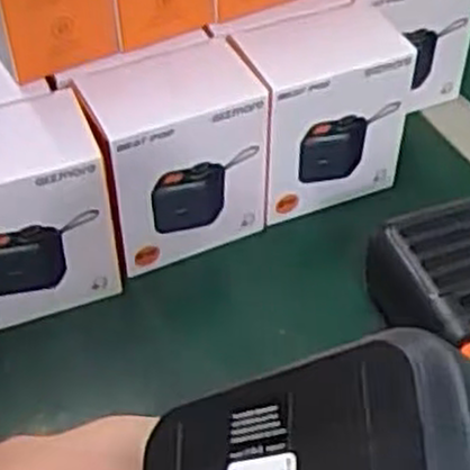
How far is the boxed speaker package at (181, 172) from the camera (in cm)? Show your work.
Edge pixels: (156, 55), (212, 249)
Actual size ≈ 12.2 cm
Size in pixels = √((212 − 156)² + (249 − 55)²) = 202 px
Focal length ≈ 880 px
Distance from the camera = focal length × actual size ÷ size in pixels = 880 × 12.2 ÷ 202 = 53.1 cm
